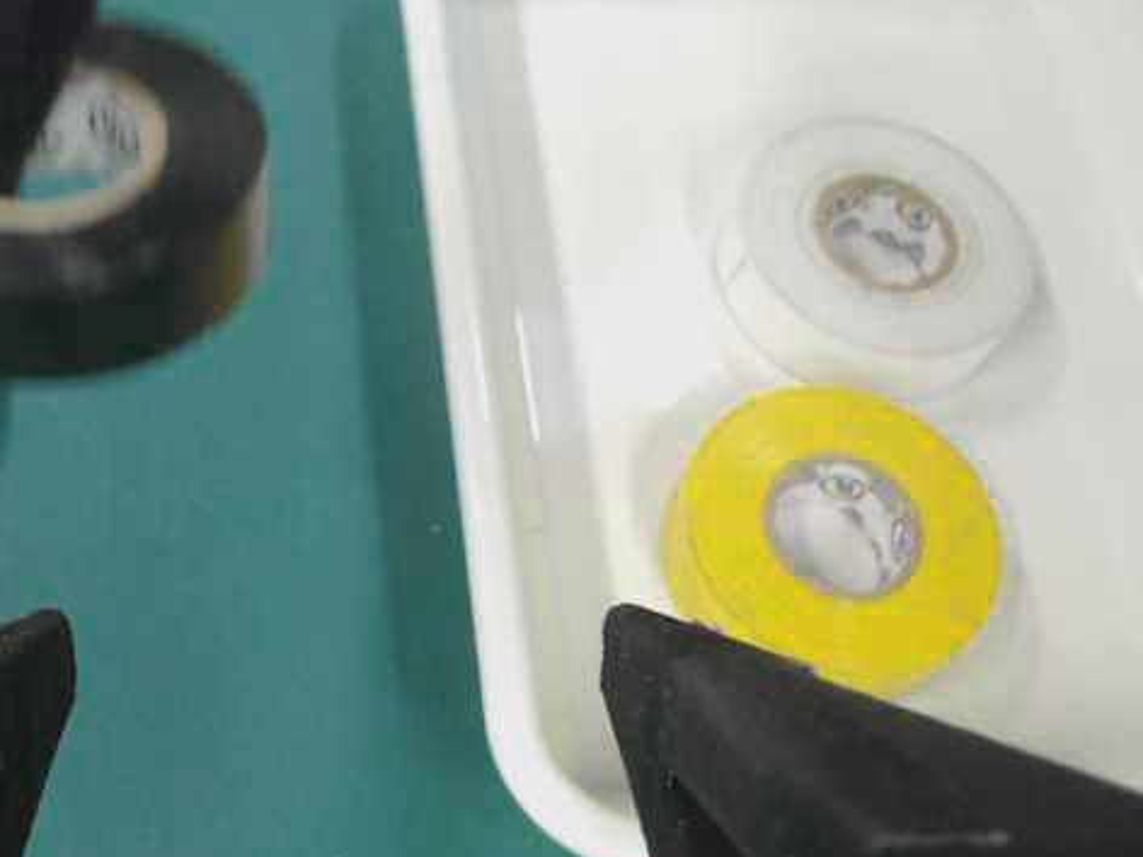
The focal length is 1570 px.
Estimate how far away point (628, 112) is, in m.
0.421
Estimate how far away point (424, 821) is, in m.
0.331
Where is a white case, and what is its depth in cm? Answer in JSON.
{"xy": [502, 480], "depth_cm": 32.8}
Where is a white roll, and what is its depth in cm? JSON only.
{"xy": [877, 238], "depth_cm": 39.6}
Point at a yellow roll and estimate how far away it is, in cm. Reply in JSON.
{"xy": [834, 541], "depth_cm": 36.1}
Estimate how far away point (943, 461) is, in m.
0.359
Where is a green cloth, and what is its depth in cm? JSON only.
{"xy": [274, 725], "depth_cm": 33.7}
